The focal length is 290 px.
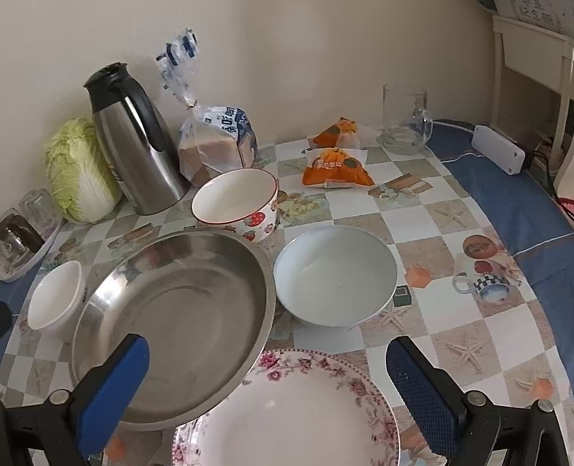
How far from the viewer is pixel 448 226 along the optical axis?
1.093 ft

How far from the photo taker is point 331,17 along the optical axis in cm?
41.7

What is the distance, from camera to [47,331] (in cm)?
25.1

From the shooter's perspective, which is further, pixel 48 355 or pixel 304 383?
pixel 48 355

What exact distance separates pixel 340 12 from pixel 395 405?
1.950ft

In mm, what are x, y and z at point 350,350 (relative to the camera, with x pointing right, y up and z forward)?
(60, -109, 246)

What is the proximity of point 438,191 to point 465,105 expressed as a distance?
336mm

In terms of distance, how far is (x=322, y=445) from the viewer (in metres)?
0.182

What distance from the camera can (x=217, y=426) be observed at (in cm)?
20.1

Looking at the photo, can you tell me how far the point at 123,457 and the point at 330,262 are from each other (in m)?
0.301

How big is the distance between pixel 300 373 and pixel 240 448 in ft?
0.283

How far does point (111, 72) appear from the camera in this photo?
32.8 centimetres

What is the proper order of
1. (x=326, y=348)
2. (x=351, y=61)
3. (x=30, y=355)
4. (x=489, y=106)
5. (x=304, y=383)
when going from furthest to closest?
(x=489, y=106)
(x=351, y=61)
(x=30, y=355)
(x=326, y=348)
(x=304, y=383)

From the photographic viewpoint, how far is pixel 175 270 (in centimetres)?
32.1

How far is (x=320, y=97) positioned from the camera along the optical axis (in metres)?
0.526

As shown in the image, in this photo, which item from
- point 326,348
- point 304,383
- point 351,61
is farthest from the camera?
point 351,61

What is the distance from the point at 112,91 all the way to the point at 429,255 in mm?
501

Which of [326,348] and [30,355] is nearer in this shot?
[326,348]

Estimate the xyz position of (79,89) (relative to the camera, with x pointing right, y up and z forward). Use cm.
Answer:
(-43.3, 32.2, 43.5)

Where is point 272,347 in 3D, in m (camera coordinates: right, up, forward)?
(-0.013, -0.111, 0.262)

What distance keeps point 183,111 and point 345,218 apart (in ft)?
1.265

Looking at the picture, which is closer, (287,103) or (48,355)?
(48,355)

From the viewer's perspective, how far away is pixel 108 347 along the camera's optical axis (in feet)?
0.833
